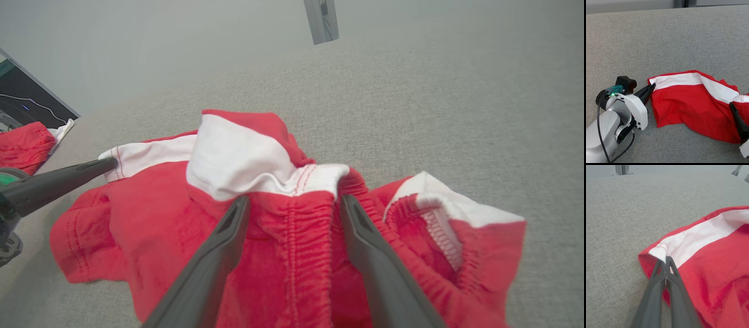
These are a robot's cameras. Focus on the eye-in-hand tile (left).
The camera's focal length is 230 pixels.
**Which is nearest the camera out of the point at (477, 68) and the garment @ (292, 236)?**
garment @ (292, 236)

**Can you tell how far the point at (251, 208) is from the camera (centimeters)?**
10.1

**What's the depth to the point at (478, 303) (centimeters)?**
8.5

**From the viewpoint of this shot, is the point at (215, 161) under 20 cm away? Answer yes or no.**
Yes

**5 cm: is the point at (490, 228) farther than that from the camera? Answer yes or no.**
Yes

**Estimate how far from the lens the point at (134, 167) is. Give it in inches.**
8.2

